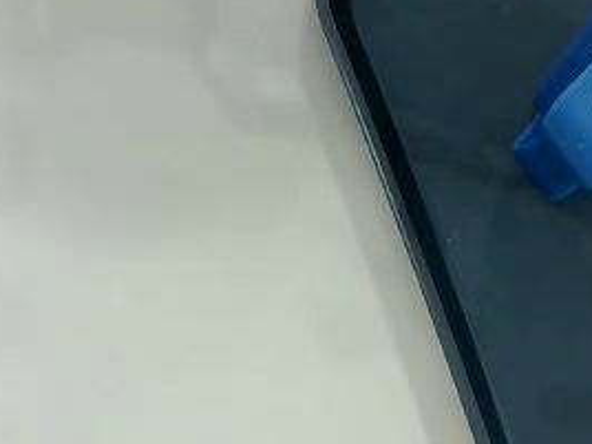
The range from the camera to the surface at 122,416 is 26.8 centimetres.
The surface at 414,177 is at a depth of 28.5 centimetres.
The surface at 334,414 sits 27.2 centimetres from the camera.
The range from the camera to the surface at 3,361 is 26.9 centimetres.
